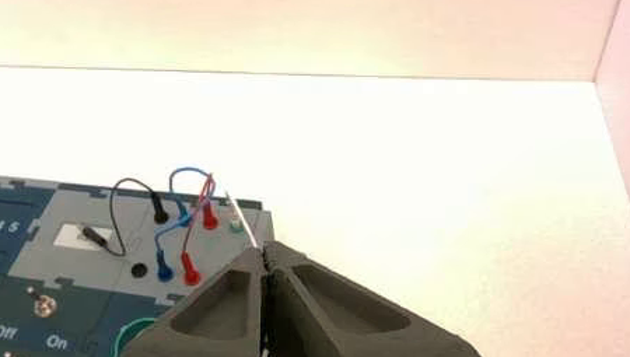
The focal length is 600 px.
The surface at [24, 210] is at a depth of 516 mm.
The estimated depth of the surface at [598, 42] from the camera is 724 mm.
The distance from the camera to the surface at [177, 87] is 772 mm.
